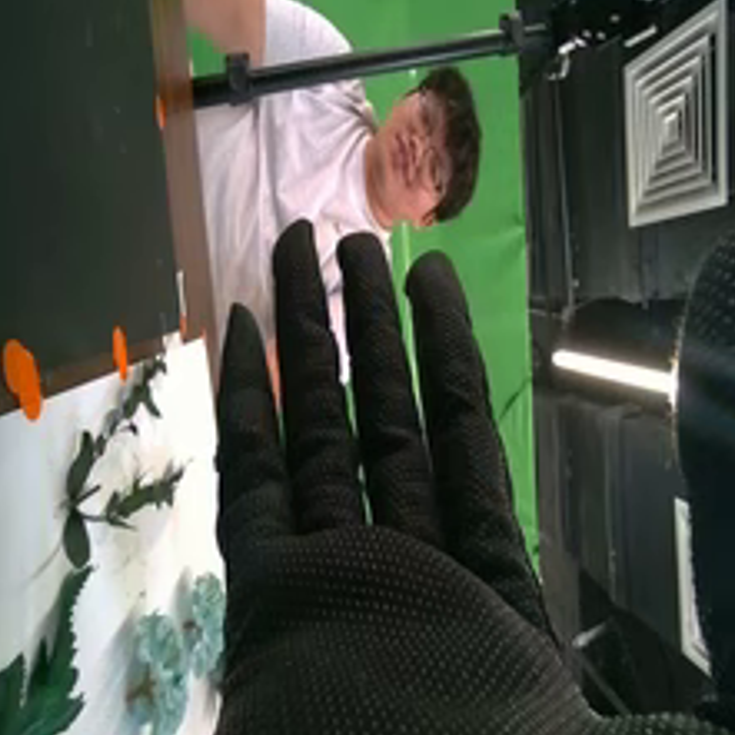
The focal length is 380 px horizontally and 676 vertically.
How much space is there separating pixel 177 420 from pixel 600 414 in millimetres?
1796

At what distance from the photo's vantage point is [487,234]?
121.4 cm

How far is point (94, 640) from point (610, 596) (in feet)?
6.593

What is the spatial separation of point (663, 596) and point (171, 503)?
1858 mm

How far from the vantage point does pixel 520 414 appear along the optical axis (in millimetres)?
1231

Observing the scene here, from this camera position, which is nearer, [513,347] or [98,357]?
[98,357]

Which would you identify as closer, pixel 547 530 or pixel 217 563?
pixel 217 563

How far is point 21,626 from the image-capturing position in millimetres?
149

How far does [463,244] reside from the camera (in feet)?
3.943

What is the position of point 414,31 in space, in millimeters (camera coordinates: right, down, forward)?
(152, -616, 1216)

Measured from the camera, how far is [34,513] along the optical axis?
160 millimetres

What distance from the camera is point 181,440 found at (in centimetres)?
31.6

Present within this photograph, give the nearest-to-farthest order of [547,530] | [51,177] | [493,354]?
[51,177]
[493,354]
[547,530]

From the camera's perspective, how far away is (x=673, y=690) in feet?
5.052

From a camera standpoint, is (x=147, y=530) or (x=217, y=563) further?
(x=217, y=563)

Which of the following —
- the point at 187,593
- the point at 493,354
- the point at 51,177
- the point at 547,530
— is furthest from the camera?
the point at 547,530

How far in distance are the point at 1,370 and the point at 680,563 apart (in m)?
1.909

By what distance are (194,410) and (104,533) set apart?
150 mm

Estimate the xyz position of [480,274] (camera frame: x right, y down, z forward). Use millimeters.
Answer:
(364, -169, 1207)

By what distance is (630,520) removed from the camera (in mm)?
1579

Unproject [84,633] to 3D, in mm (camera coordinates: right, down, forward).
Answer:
(-138, 73, 183)

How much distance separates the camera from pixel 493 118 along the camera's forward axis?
124.5cm

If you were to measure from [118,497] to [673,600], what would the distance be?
1895mm
